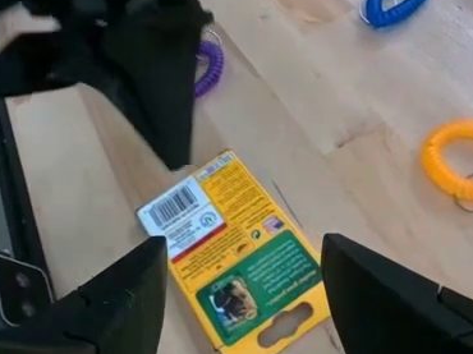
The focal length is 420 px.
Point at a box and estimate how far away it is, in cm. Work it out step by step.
Location: (235, 261)
Edges: (183, 181), (293, 341)
Apparent span = √((293 − 183)² + (341 − 181)²) = 194 px
Physical span ≈ 11.2 cm
Depth = focal length × physical span ÷ apparent span = 420 × 11.2 ÷ 194 = 24.2 cm
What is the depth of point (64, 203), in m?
0.29
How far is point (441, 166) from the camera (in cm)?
22.5
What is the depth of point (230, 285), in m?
0.22
